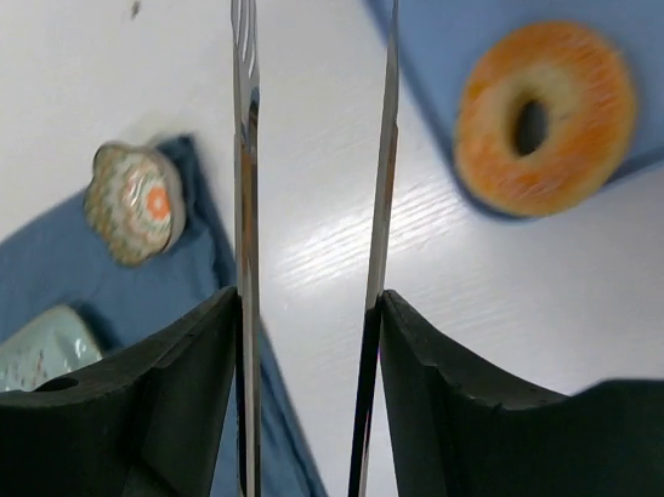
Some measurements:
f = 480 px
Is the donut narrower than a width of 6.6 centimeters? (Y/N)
N.
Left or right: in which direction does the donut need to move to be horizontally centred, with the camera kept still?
Left.
